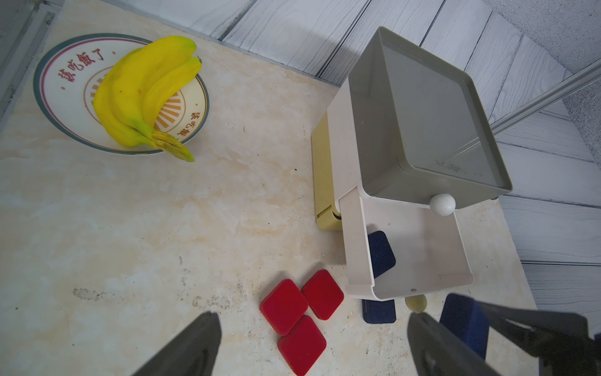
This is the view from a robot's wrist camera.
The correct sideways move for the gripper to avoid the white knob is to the left.
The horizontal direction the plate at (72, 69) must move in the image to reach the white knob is right.
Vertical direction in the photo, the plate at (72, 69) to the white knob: down.
